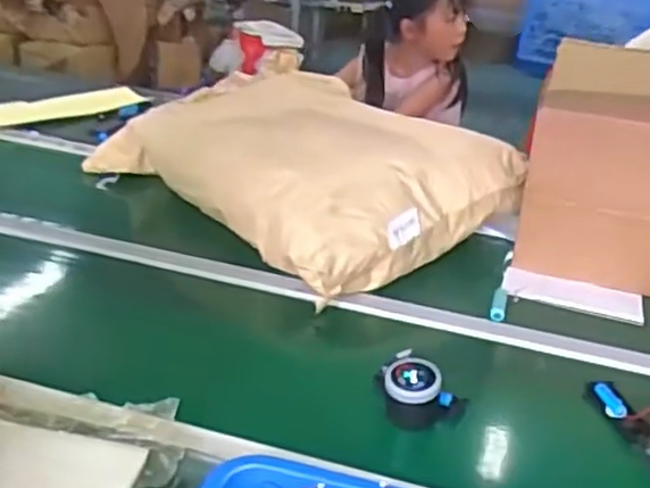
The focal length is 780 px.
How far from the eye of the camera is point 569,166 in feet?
3.61

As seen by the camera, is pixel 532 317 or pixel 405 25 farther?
pixel 405 25

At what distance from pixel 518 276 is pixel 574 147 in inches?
8.06

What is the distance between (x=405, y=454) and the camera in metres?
0.87

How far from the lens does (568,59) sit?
3.697 feet

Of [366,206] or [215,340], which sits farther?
[215,340]

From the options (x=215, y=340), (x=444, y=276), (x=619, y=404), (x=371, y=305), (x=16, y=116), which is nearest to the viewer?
(x=619, y=404)

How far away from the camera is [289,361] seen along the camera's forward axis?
132.9 cm

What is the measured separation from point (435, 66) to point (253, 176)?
723 mm

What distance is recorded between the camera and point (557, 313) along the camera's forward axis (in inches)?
43.82

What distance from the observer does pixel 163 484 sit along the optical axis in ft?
2.34

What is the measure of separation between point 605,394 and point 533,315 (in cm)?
23.6

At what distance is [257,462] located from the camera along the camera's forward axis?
0.71 meters

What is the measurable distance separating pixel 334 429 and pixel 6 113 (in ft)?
2.83

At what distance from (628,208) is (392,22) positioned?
2.355 ft

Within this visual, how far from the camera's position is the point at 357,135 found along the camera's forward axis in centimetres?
107.9

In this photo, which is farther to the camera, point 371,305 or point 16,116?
point 16,116

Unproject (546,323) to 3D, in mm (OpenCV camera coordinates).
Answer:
(316, 114, 1101)

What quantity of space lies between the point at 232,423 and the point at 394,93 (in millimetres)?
792

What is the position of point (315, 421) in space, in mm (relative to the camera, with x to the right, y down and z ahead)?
(-16, 304, 1336)

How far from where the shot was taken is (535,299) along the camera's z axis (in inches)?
44.16

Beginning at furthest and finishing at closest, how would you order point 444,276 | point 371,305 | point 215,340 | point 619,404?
point 215,340 → point 444,276 → point 371,305 → point 619,404

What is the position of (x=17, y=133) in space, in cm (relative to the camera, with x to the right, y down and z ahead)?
(-56.0, -20.1, 144.9)
